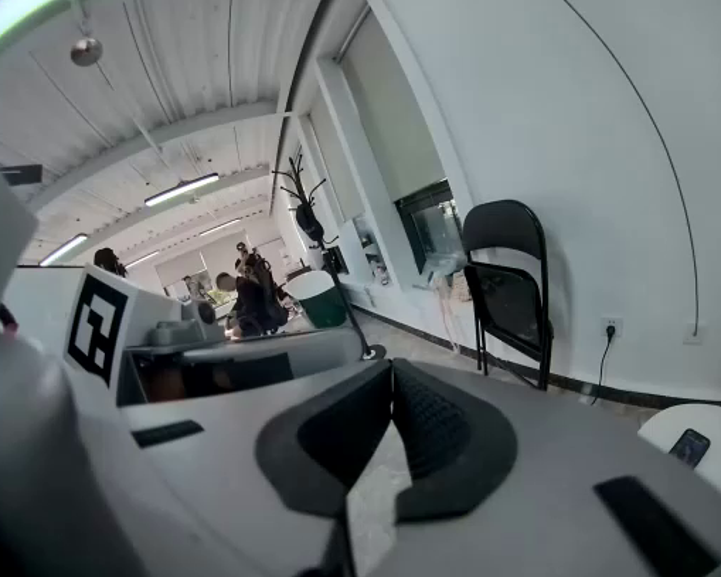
Please tell me whether the spot at 475,291 or the spot at 329,291 is farther from the camera.
The spot at 329,291.
Looking at this photo, would you say the spot at 377,159 is nearer to the camera than the spot at 258,294? (yes/no)
Yes.
Give the 3D distance separating the spot at 258,294 and the spot at 261,94.
Roughly 2.39 m.
How far from the camera would you say the spot at 320,193 is?
Roughly 2.43 m.
